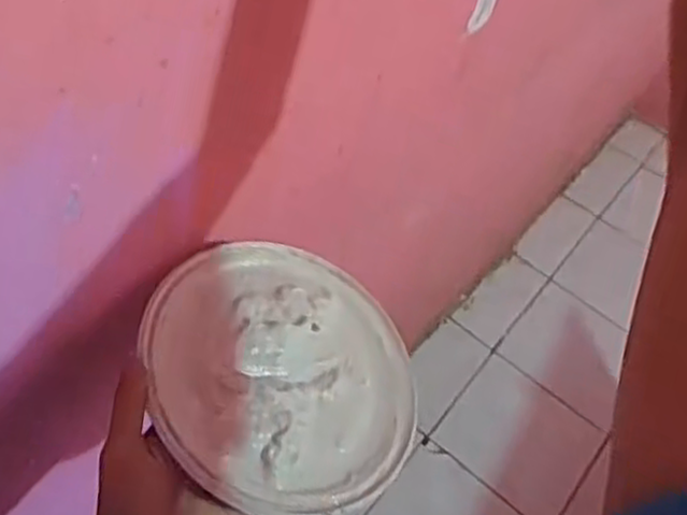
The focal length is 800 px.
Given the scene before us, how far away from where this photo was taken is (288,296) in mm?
522

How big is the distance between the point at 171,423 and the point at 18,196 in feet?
0.539

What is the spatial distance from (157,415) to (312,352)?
0.373 ft

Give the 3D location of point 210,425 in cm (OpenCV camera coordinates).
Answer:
(-7.6, 9.5, 45.3)

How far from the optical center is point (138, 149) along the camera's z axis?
40.0cm

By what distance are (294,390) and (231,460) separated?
6.0 cm

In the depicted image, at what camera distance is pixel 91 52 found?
320 mm

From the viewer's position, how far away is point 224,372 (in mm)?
472

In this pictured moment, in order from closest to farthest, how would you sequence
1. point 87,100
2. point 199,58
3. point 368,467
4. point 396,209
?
point 87,100 < point 199,58 < point 368,467 < point 396,209

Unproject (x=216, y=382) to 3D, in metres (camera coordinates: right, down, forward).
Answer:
(-0.075, 0.073, 0.467)

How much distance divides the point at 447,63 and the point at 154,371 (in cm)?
43.4

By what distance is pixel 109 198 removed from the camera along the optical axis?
40.2cm

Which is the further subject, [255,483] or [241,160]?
[241,160]

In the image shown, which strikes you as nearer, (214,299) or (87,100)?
(87,100)

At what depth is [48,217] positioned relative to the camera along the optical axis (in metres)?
0.372

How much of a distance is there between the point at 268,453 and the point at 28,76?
25.7 cm

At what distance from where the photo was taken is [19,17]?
0.274m

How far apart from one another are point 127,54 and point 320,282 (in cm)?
24.2

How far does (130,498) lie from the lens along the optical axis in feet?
1.431

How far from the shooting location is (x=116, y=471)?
43.6 centimetres

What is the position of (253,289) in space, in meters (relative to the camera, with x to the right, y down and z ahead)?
(-0.058, 0.021, 0.512)

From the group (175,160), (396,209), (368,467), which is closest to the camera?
(175,160)

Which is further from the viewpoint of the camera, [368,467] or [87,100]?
[368,467]
